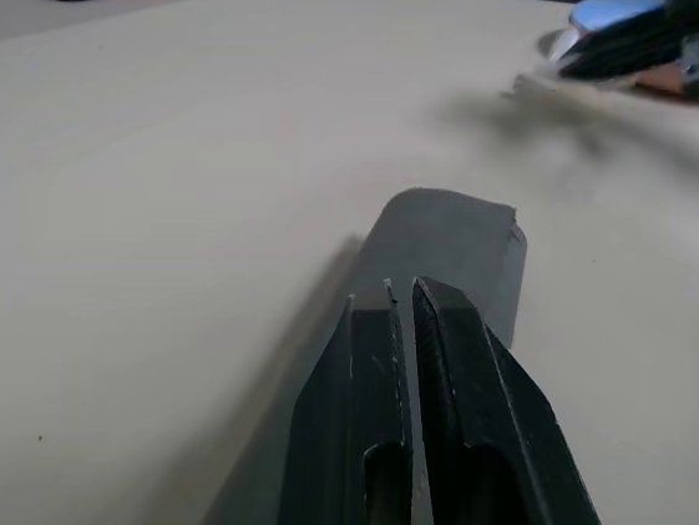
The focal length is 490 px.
Q1. Say the depth of pixel x=684, y=70.
A1. around 26.9 centimetres

Q2. How far away from the viewer does pixel x=613, y=106 sit?
A2. around 35.2 centimetres

Q3. Tell me how much more distant pixel x=191, y=505 is than pixel x=347, y=341.
A3. around 5.8 centimetres

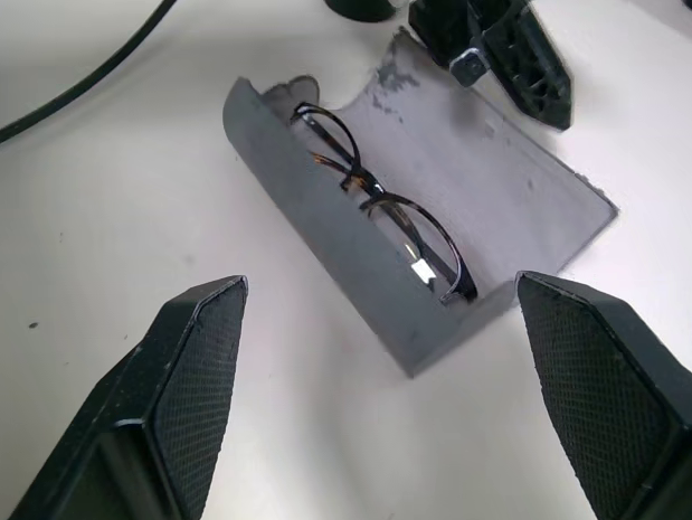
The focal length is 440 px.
Q4. Say the depth of pixel x=395, y=309.
A4. around 16.9 centimetres

Q5. How far away from the viewer does pixel x=171, y=469 sit?
A5. around 6.1 centimetres

Q6. Tell me how much more distant pixel x=250, y=147 is than pixel x=534, y=292.
A6. around 11.9 centimetres

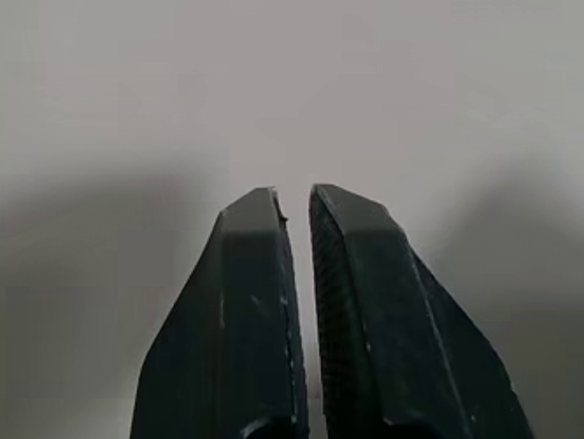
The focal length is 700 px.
Q7. Say the depth of pixel x=262, y=250.
A7. around 7.7 centimetres

Q8. How far away from the viewer does pixel x=151, y=165 sit?
A8. around 12.3 centimetres

Q9. Tell me how much more distant pixel x=85, y=220 is than pixel x=206, y=294.
A9. around 4.2 centimetres

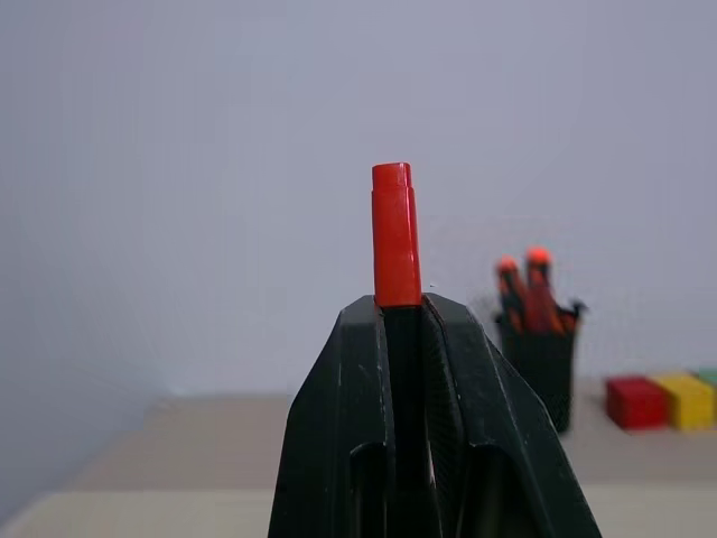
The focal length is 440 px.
Q10. Say the depth of the slim red marker at x=393, y=233.
A10. around 10.0 centimetres

Q11. How far away from the viewer does pixel x=366, y=390 sit?
A11. around 6.4 centimetres

